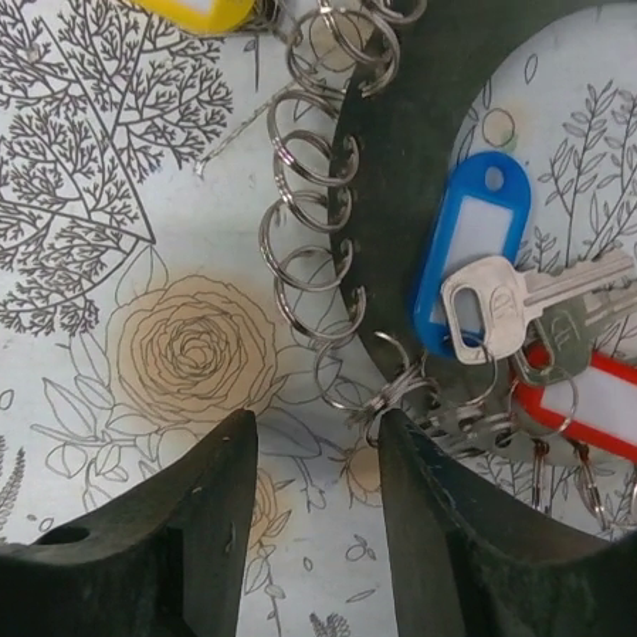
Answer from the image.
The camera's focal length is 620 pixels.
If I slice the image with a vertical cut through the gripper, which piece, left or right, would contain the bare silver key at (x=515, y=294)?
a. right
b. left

a.

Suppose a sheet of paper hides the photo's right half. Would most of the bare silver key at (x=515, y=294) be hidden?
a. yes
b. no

a.

